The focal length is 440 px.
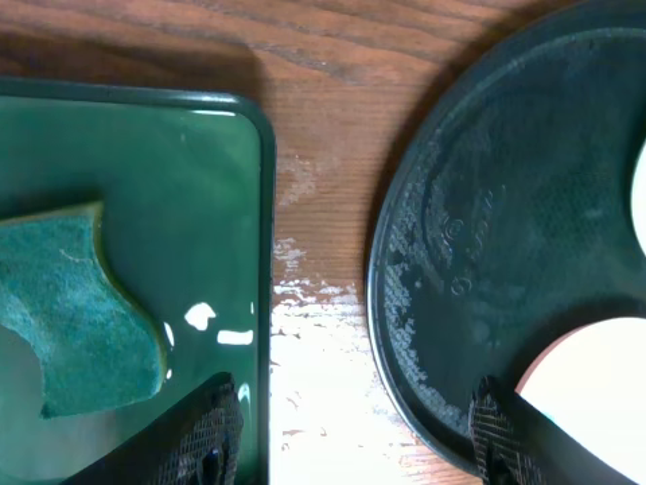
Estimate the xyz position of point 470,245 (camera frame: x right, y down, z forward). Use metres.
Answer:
(0.102, 0.002, 0.296)

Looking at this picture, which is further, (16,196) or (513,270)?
(513,270)

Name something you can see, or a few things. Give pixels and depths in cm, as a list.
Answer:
- sponge (58, 303): 24.0 cm
- green tray (225, 202): 26.6 cm

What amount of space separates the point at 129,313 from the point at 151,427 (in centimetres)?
20.3

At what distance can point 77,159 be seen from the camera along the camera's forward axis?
25.0 cm

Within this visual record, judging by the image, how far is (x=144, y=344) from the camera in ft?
0.842

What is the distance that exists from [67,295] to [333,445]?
0.675 feet

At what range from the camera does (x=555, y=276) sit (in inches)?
12.29

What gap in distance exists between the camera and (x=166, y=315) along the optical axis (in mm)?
278

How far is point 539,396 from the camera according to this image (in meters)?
0.324

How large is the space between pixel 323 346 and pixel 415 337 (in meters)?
0.065

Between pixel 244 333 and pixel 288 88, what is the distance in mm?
155

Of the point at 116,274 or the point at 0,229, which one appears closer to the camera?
the point at 0,229

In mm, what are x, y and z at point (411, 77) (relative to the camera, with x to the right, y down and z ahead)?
(55, -102, 267)

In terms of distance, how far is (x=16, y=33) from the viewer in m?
0.235

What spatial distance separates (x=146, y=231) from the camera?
264 mm

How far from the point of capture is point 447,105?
264 millimetres

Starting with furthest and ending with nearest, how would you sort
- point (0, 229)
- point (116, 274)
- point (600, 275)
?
point (600, 275)
point (116, 274)
point (0, 229)
